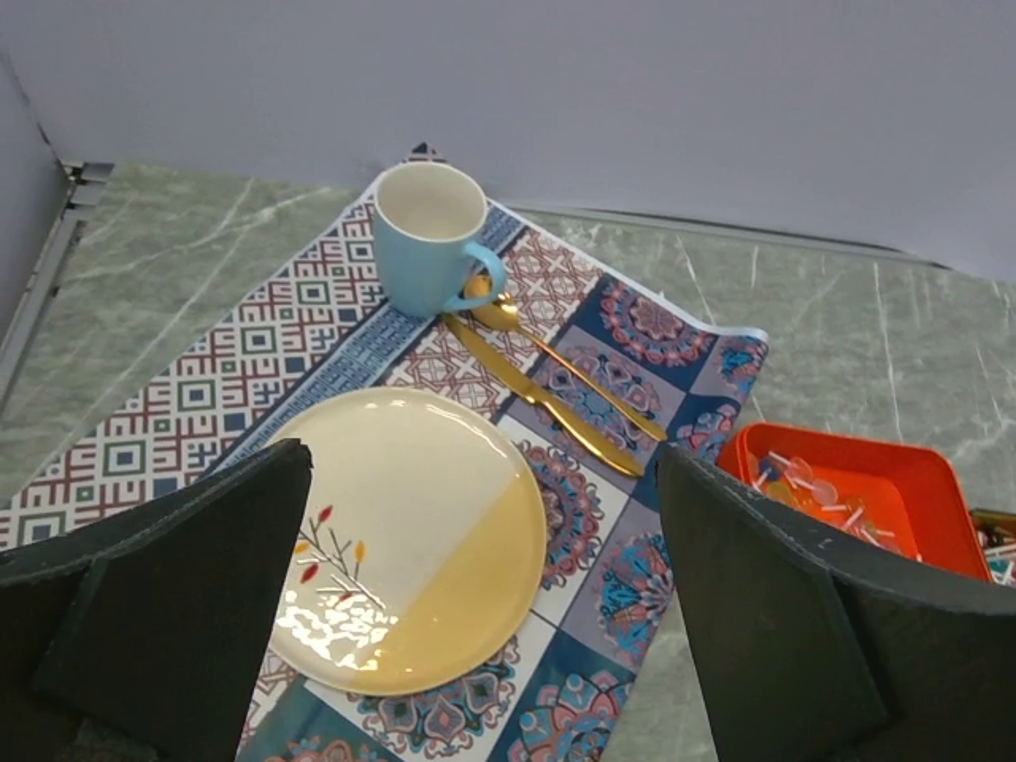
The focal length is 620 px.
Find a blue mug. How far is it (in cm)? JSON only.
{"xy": [429, 205], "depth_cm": 47.8}
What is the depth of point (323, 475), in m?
0.426
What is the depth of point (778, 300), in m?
0.624
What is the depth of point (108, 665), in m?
0.075
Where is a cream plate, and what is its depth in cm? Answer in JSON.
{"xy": [418, 564], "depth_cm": 40.9}
